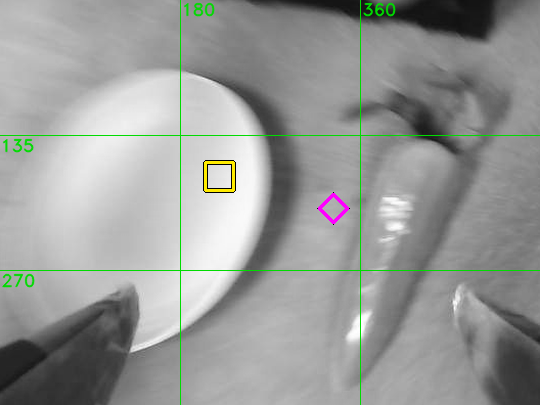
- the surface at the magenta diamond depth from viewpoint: 28.6 centimeters
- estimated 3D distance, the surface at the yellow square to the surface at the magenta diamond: 8.7 centimeters
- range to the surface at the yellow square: 32.4 centimeters
